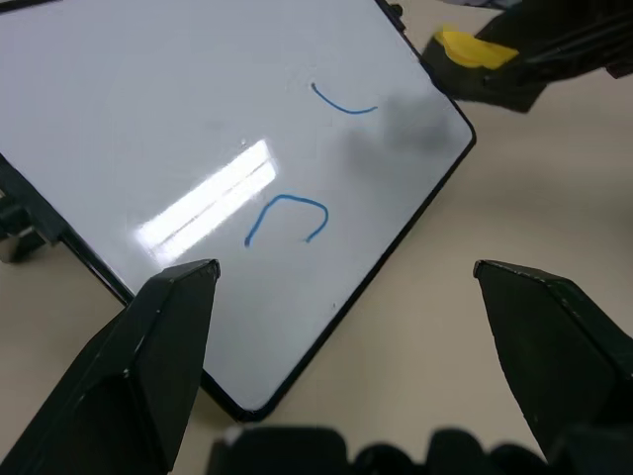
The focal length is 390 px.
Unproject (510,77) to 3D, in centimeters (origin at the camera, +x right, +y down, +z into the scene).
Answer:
(9.1, -7.5, 18.0)

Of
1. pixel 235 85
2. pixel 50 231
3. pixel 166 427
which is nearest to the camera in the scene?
pixel 166 427

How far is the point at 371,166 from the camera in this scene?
0.238m

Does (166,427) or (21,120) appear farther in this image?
(21,120)

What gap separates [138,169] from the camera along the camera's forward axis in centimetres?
16.8

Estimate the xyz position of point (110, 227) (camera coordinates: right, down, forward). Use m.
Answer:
(-0.082, -0.005, 0.157)

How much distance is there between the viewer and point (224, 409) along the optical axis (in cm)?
15.9

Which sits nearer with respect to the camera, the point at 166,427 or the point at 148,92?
the point at 166,427

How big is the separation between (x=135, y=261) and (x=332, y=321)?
0.094 meters

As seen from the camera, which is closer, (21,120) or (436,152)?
(21,120)

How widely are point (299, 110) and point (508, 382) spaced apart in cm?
18.0

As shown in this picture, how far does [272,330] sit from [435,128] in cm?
19.2

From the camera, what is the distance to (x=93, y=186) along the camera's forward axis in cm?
15.8

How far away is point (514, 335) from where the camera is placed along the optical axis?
0.084m

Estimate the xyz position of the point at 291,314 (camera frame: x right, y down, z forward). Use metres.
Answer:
(-0.011, 0.035, 0.184)

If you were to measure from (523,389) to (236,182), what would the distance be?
14.8 centimetres

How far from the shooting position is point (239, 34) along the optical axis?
0.217 metres

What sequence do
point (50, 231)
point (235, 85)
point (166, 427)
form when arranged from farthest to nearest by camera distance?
point (235, 85) → point (50, 231) → point (166, 427)

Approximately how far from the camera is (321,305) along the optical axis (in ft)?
0.632

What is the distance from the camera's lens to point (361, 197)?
0.227 meters

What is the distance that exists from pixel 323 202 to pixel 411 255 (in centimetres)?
7.5

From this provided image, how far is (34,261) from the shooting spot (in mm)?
225
